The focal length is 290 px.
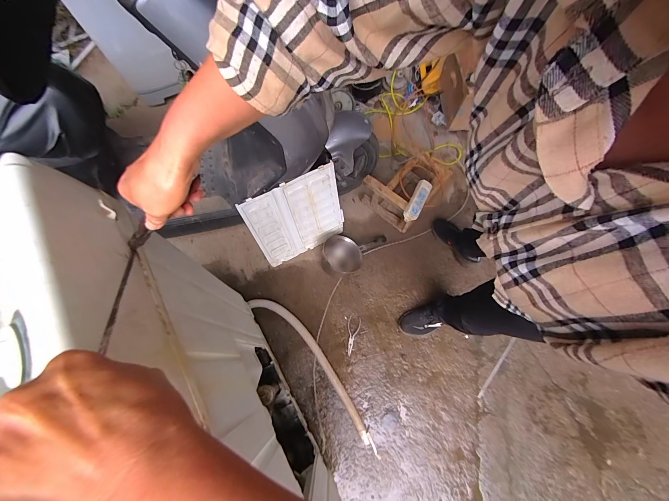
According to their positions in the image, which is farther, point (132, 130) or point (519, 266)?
point (132, 130)

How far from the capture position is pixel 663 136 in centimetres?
15.4

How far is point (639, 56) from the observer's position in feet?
0.428

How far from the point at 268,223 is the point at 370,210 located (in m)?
0.505

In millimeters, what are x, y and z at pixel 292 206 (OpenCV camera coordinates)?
(-151, -155, 1028)

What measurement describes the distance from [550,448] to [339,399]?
74.2 centimetres

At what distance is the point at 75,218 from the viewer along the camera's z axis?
0.333m

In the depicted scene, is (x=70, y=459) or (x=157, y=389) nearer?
(x=70, y=459)

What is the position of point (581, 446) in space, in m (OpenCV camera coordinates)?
(0.843, 0.667, 0.988)

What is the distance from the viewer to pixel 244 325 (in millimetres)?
843

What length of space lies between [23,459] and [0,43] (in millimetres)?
781

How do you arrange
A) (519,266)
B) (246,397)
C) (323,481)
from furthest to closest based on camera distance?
(323,481) > (246,397) > (519,266)

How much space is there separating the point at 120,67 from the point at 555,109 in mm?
1549

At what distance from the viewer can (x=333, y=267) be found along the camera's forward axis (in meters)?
1.150

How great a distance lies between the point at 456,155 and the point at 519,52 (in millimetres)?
1275

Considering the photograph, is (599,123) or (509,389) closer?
(599,123)

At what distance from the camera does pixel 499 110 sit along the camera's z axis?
24.7 cm

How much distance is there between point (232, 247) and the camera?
1.263m

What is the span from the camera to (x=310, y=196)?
3.380 ft

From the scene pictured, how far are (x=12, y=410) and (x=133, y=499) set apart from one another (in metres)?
0.076

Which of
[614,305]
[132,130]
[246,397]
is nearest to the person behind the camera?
[614,305]

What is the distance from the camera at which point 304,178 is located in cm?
95.2

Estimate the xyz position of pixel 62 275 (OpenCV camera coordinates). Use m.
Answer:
(-0.250, 0.023, 0.267)
